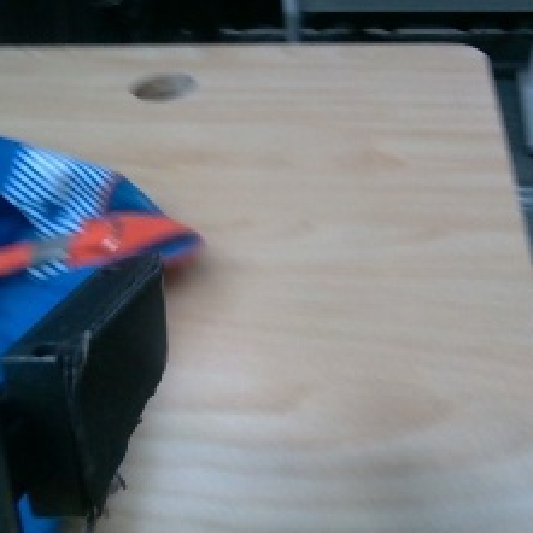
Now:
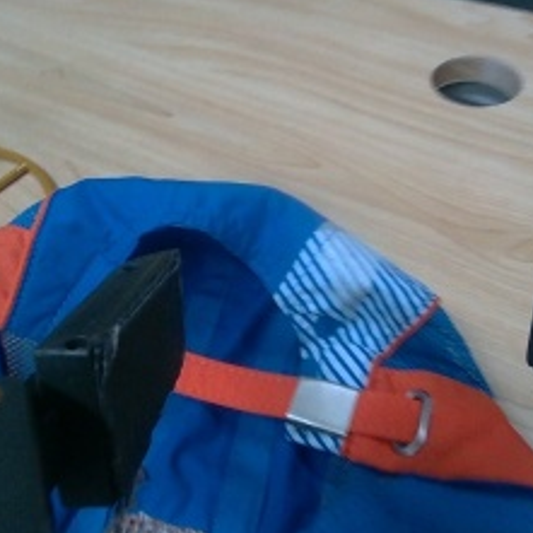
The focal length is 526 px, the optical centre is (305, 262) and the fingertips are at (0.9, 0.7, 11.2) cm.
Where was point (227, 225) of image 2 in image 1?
out of view
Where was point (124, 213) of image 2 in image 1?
out of view
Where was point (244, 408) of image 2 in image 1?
out of view
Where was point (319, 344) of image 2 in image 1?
[48, 224]
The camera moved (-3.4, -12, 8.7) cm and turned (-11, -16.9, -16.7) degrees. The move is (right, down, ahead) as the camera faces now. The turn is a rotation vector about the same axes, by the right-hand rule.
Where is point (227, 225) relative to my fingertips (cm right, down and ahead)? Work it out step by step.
In image 1: out of view, so can't triangulate
Depth ≈ 17.4 cm
Right of the camera = (x − centre x) × depth / focal length = (227 − 305) × 17.4 / 526 = -2.6 cm
Down from the camera = (y − centre y) × depth / focal length = (225 − 262) × 17.4 / 526 = -1.2 cm
From the fingertips = (right, down, depth) − fingertips = (-2.6, -1.2, 17.4) − (0.9, 0.7, 11.2) = (-3.5, -1.9, 6.2) cm
Between the fingers? no
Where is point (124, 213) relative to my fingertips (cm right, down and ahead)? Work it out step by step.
In image 1: out of view, so can't triangulate
Depth ≈ 17.6 cm
Right of the camera = (x − centre x) × depth / focal length = (124 − 305) × 17.6 / 526 = -6.1 cm
Down from the camera = (y − centre y) × depth / focal length = (213 − 262) × 17.6 / 526 = -1.6 cm
From the fingertips = (right, down, depth) − fingertips = (-6.1, -1.6, 17.6) − (0.9, 0.7, 11.2) = (-7.0, -2.3, 6.4) cm
Between the fingers? no
